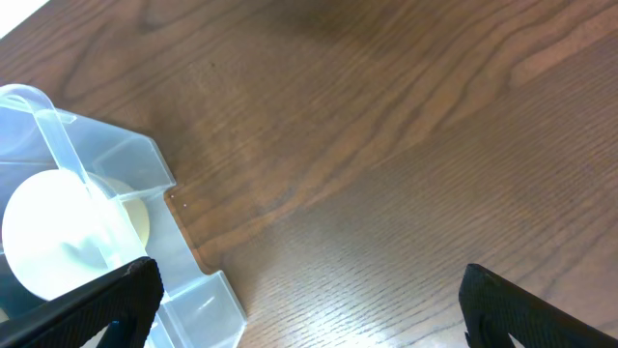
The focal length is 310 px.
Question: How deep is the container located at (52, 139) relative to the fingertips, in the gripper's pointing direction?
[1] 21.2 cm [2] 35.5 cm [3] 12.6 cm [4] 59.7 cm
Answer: 3

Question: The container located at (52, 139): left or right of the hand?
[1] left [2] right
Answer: 1

